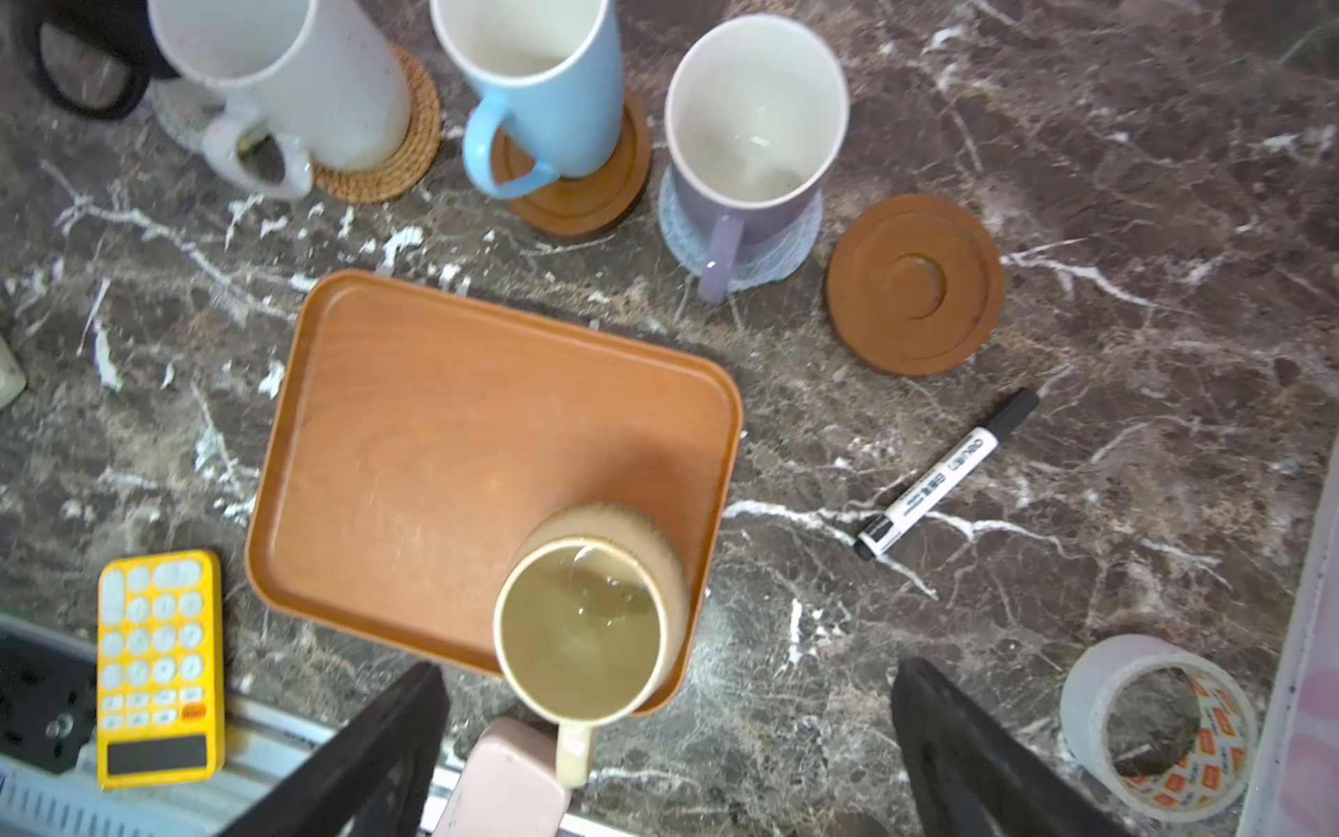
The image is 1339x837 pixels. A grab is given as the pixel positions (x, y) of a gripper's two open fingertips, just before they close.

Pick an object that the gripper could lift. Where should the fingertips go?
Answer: [[919, 450], [958, 497]]

